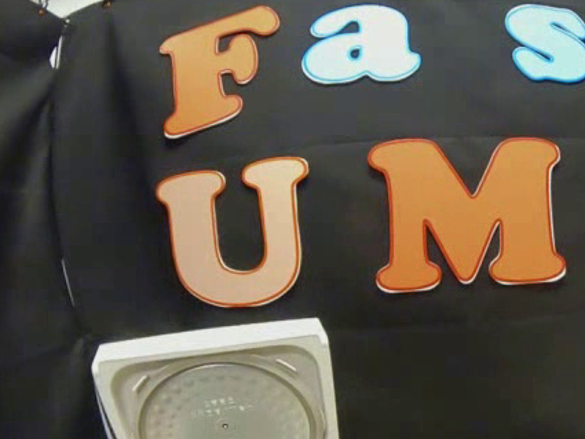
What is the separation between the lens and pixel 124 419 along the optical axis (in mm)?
391

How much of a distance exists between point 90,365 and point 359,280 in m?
0.700

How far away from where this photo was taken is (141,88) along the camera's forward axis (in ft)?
3.192

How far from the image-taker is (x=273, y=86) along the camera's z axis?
0.878 meters

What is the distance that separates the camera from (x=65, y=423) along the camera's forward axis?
0.793 meters

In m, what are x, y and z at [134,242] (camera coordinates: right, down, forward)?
(-0.364, 0.045, 0.969)

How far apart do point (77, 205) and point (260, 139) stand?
18.50 inches

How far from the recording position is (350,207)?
2.635 ft

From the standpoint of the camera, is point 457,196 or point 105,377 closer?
point 105,377

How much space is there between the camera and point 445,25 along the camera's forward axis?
79.2 cm

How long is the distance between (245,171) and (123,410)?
0.581 meters

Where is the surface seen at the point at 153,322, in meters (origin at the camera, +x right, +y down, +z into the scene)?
(-0.325, 0.247, 0.949)

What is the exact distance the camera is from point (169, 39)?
96.9cm

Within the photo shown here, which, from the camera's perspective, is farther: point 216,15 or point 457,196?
point 216,15

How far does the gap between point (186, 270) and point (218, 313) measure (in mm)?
120

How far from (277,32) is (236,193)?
411 millimetres

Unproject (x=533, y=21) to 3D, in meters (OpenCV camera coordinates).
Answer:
(0.451, -0.504, 0.742)

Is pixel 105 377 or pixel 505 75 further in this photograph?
pixel 505 75

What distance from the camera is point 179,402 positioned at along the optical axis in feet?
1.324

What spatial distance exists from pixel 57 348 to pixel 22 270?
0.212 meters

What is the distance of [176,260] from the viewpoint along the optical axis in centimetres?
90.4

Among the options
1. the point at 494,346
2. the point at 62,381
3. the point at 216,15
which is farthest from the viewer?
the point at 216,15

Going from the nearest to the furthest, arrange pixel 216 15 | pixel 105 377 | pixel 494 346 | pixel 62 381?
pixel 105 377
pixel 494 346
pixel 62 381
pixel 216 15
